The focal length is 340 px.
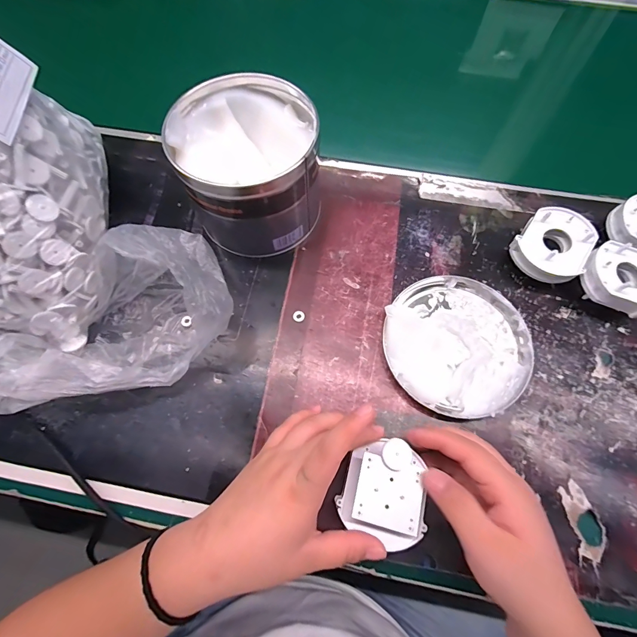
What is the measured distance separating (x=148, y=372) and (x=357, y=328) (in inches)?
7.38

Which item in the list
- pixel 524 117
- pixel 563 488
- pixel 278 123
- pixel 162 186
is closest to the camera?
pixel 563 488

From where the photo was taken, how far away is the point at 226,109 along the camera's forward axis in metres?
0.314

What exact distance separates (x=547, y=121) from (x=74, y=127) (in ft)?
2.886

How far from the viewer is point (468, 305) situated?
1.074ft

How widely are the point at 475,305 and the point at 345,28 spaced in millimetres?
641

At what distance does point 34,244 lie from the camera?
25.4 cm

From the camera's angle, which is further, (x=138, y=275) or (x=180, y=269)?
(x=138, y=275)

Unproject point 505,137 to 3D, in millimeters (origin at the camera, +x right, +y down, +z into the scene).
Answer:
(444, -430, 798)

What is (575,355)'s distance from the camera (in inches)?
12.20

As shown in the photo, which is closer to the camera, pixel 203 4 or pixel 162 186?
pixel 162 186

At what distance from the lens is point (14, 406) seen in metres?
0.261

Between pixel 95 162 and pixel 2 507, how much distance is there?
134.8cm

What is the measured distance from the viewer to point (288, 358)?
308mm

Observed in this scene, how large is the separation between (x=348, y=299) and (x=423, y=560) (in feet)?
0.717

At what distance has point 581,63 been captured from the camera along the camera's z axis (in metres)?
0.633

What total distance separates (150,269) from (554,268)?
1.235ft

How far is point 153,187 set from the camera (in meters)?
0.377

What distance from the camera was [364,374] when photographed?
11.94 inches

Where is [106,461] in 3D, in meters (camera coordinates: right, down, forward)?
(-0.172, 0.115, 0.276)

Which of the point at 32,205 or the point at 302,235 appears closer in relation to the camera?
the point at 32,205

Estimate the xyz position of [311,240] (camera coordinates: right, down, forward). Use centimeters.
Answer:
(-0.7, -8.2, 35.2)

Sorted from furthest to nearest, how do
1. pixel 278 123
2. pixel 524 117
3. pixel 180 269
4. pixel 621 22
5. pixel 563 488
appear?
1. pixel 524 117
2. pixel 621 22
3. pixel 278 123
4. pixel 563 488
5. pixel 180 269
